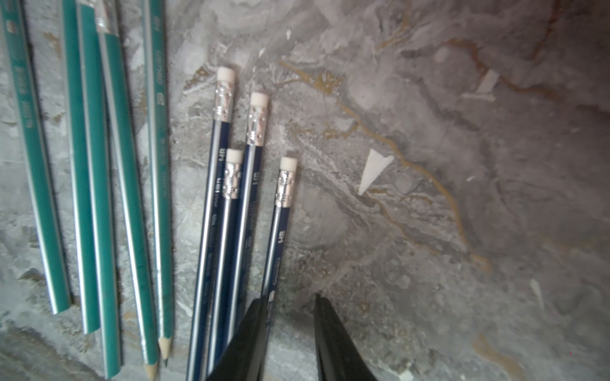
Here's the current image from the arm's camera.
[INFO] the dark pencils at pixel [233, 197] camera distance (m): 0.093
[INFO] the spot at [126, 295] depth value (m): 0.112
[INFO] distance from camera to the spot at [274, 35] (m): 0.086
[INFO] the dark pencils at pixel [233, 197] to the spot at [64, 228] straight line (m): 0.095
